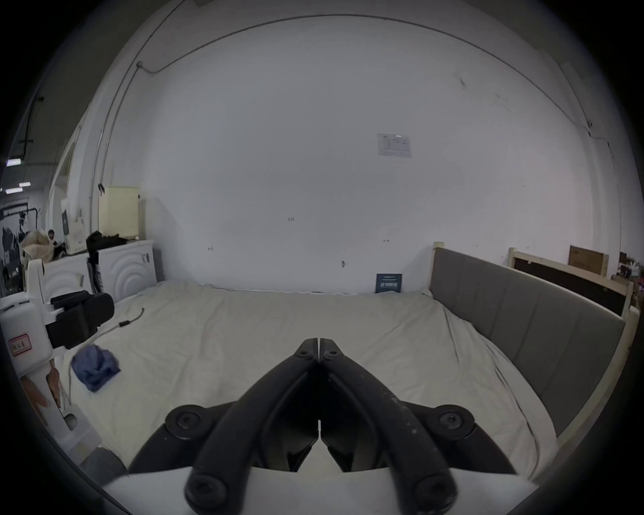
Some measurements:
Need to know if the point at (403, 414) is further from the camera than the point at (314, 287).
no

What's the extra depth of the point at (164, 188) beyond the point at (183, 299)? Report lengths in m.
0.32 metres

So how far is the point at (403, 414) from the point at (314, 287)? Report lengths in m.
1.21 metres

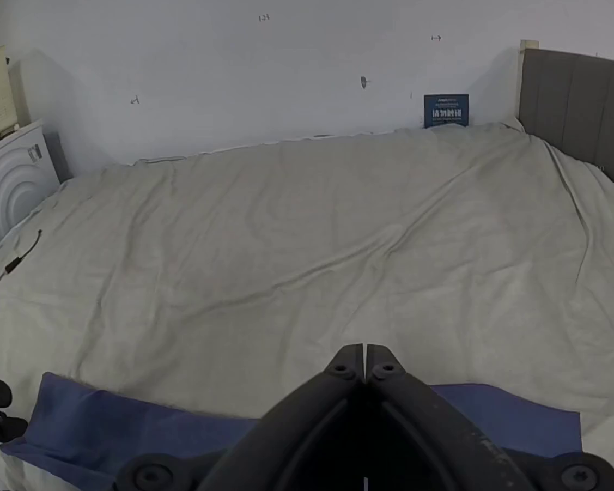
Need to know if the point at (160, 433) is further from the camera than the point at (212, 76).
no

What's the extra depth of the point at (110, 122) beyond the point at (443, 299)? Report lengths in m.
0.84 metres

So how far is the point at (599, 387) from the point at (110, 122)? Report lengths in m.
1.75 metres

